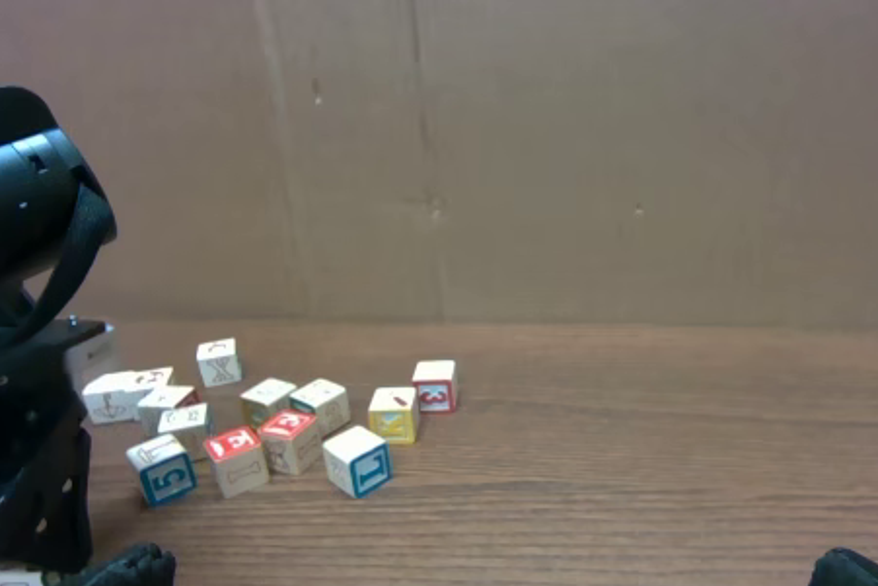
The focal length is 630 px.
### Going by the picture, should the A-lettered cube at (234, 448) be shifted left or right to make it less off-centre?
right

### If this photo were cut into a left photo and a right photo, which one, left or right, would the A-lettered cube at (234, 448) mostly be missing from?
right

